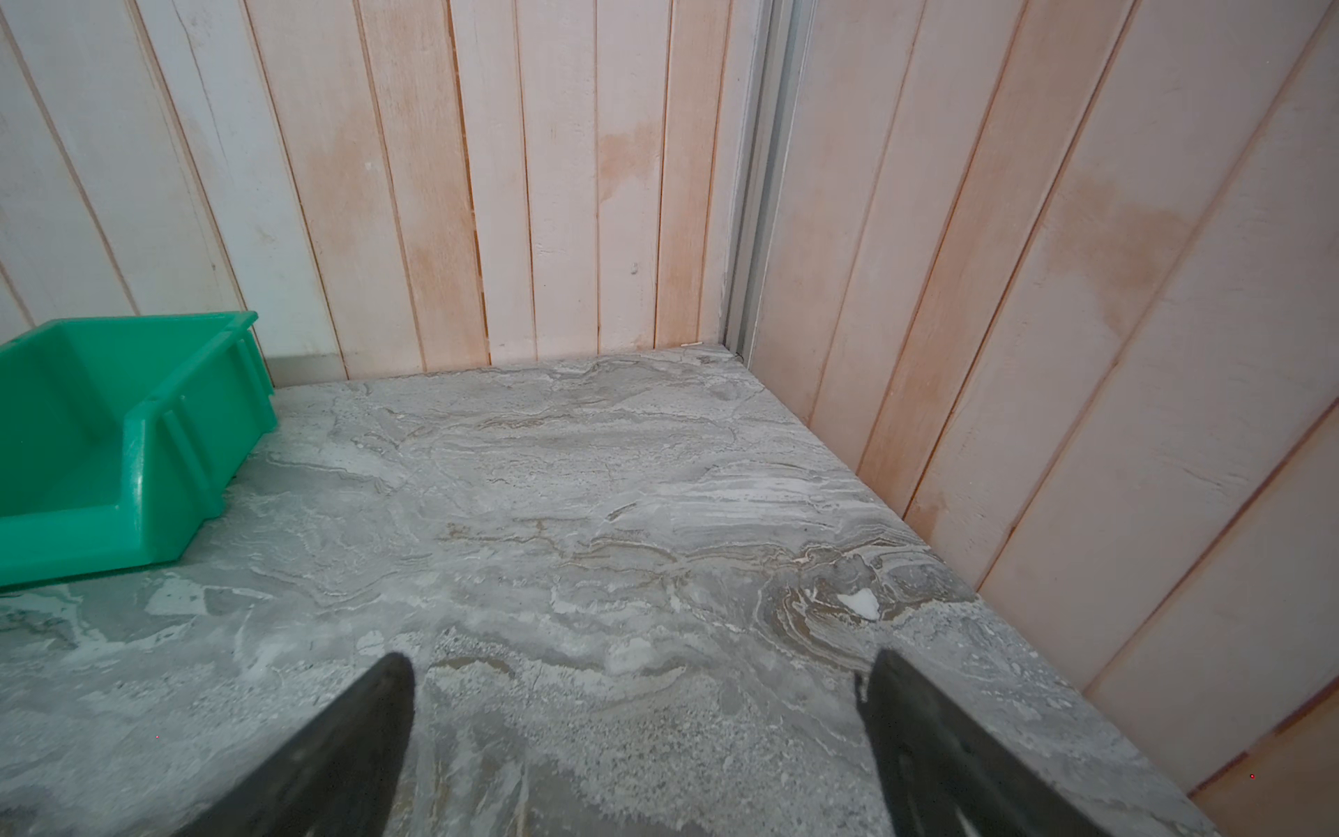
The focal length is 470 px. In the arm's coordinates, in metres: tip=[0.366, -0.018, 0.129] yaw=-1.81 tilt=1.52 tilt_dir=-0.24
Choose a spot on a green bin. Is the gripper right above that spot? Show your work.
Green bin: at (137, 413)
Where the gripper would land: below the image
Error right in the image ~ -0.252 m
Error up in the image ~ 0.150 m
Image right, in the arm's axes = (cos(yaw), sin(yaw)) = (cos(-1.81), sin(-1.81)) = (-0.237, -0.972)
Image up, in the arm's axes = (-sin(yaw), cos(yaw)) = (0.972, -0.237)
Move = error right * image right + error up * image up = -0.252 * (-0.237, -0.972) + 0.150 * (0.972, -0.237) = (0.206, 0.209) m
New position = tip + move = (0.366, -0.018) + (0.206, 0.209) = (0.572, 0.191) m
Length of the move = sqrt(0.206**2 + 0.209**2) = 0.293 m
Lined up (within 0.02 m)? 0.293 >= 0.02, so no
